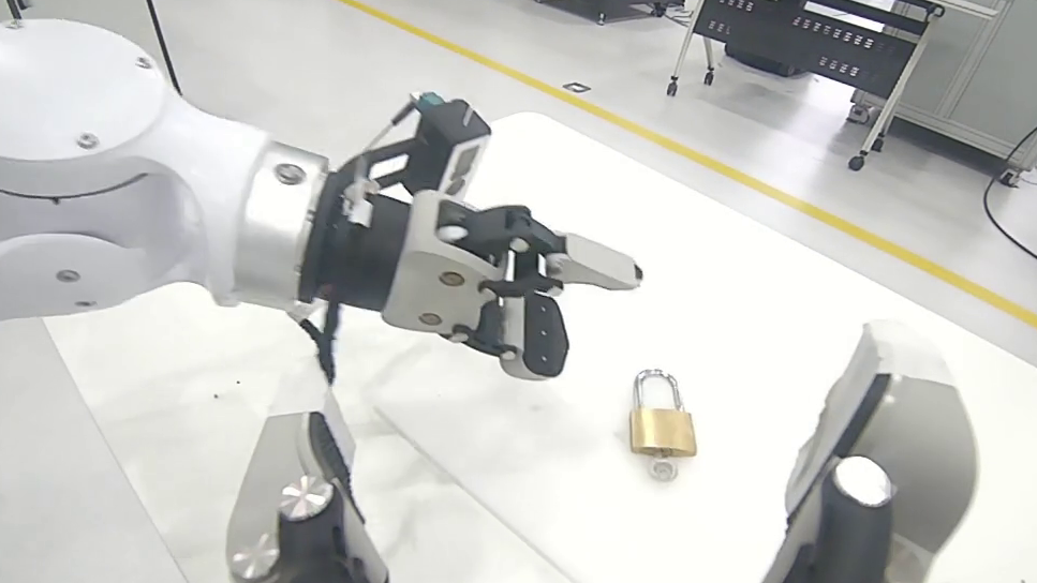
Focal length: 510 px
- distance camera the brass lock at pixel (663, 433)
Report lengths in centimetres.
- Approximately 36.0 cm.
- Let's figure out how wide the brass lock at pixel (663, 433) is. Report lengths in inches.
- I'd put it at 1.8 in.
